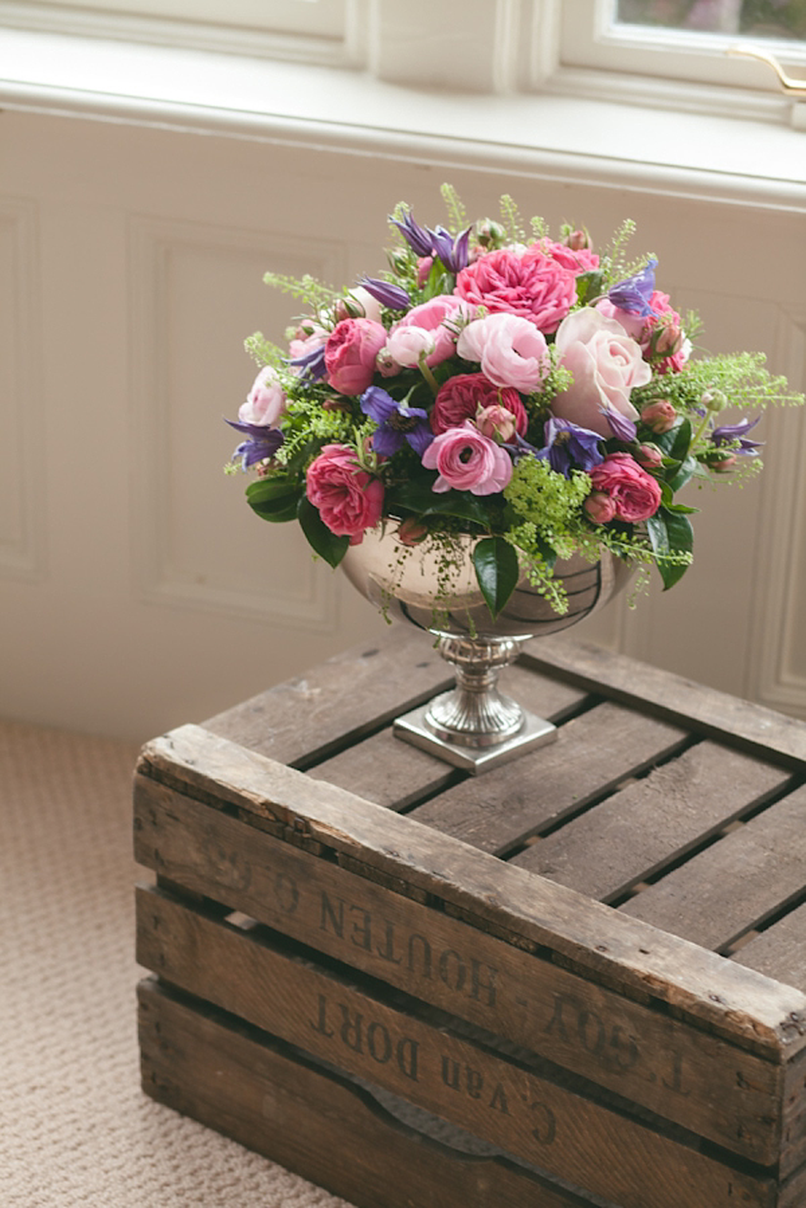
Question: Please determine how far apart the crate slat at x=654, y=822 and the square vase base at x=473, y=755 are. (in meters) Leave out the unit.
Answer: 0.13

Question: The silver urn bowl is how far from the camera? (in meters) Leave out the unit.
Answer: 1.50

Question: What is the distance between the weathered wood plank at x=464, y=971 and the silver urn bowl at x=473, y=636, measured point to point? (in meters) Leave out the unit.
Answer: 0.21

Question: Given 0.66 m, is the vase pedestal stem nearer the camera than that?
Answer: no

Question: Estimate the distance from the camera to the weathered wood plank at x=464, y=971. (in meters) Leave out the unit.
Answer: 1.45

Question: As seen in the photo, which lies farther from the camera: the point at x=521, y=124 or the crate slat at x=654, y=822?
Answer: point at x=521, y=124

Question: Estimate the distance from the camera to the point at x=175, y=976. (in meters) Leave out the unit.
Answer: 1.60

